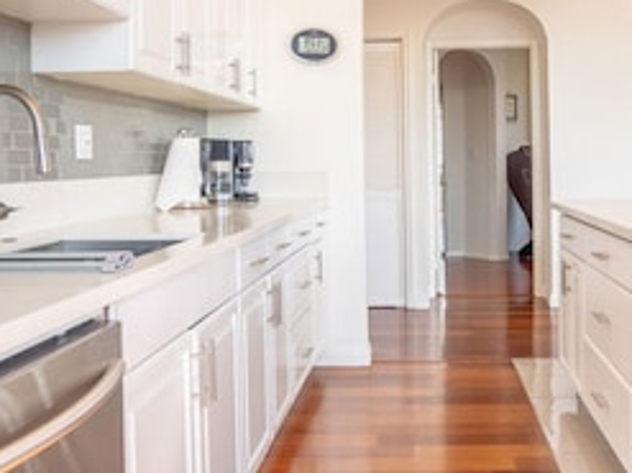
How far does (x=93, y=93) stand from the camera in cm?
275

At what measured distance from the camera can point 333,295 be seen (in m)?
4.12

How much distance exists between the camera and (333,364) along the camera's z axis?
4141 millimetres

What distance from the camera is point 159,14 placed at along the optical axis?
251 centimetres

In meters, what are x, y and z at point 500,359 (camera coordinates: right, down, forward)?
(1.04, 0.67, 4.08)

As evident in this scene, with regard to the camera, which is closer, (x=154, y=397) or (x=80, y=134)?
(x=154, y=397)

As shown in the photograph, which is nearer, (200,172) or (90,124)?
(90,124)

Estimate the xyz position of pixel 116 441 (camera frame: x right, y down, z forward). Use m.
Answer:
(-0.33, 0.35, 1.39)

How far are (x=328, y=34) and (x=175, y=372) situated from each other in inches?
104

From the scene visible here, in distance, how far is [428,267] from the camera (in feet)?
19.1

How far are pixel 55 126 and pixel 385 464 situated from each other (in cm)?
163

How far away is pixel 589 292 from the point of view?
8.81 ft

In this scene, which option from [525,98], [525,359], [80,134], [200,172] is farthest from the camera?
[525,98]

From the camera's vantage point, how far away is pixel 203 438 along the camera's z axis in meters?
1.95

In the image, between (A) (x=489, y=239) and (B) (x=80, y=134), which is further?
(A) (x=489, y=239)

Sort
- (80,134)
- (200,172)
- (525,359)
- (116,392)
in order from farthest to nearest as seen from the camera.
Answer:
(525,359), (200,172), (80,134), (116,392)

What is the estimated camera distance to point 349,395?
3.62 meters

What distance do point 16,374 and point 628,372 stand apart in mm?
1724

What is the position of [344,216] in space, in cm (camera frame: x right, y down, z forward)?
(18, -12, 408)

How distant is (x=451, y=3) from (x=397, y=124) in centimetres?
103

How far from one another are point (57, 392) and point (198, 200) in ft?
7.23

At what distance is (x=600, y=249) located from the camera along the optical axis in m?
2.45

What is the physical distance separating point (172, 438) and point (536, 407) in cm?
202
